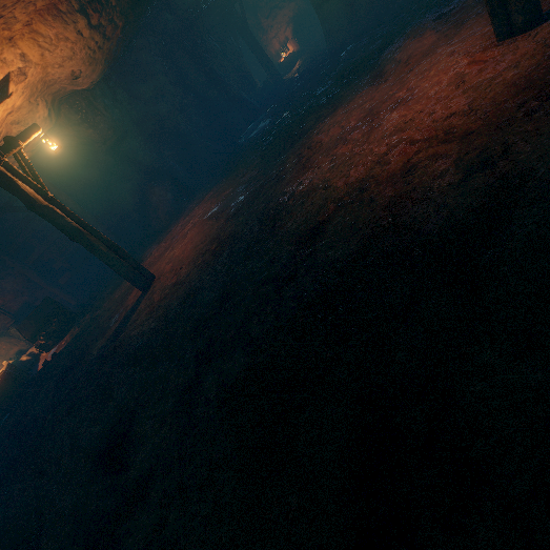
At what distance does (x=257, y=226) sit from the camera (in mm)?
6530

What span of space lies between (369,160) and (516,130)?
2.07m

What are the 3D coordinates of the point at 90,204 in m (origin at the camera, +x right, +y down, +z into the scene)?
(-7.77, -2.94, 14.66)

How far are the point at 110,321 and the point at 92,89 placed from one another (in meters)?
7.58

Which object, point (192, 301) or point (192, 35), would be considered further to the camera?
point (192, 35)

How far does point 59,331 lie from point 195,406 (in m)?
10.5

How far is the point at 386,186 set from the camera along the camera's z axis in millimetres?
4453

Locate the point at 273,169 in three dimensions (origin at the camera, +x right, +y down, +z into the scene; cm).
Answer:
(-1, -242, 794)

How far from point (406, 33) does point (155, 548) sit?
35.0 feet

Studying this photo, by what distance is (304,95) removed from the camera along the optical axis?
1242cm

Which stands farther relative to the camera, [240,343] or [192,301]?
[192,301]

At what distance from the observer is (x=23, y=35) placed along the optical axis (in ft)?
24.8

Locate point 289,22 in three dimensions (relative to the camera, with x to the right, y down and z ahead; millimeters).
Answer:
(943, -15237, 21090)

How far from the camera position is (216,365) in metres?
4.22

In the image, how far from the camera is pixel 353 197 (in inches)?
193

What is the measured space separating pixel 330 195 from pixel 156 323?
4163 mm

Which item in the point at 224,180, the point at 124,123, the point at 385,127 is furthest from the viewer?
the point at 124,123

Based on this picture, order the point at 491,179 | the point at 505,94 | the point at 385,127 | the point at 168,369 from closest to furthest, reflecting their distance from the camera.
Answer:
1. the point at 491,179
2. the point at 505,94
3. the point at 168,369
4. the point at 385,127

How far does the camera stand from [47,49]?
8.19 meters

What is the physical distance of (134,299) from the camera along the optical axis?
9.24 meters

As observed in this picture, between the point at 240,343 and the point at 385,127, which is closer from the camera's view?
the point at 240,343

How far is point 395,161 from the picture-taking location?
4695 millimetres

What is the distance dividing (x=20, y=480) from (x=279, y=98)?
15929mm
